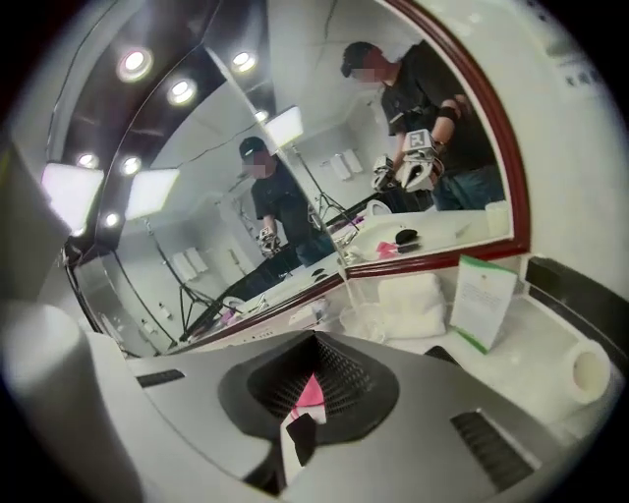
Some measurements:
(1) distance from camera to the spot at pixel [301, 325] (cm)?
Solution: I'd say 35.3 cm.
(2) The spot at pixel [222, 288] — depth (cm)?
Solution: 191.9 cm.
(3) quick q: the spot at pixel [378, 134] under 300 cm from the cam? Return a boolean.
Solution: true
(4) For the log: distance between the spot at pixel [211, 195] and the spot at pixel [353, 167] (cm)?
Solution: Roughly 205.9 cm.
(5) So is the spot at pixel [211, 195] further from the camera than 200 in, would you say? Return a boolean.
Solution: false
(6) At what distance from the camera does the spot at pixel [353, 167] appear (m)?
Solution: About 1.961 m.
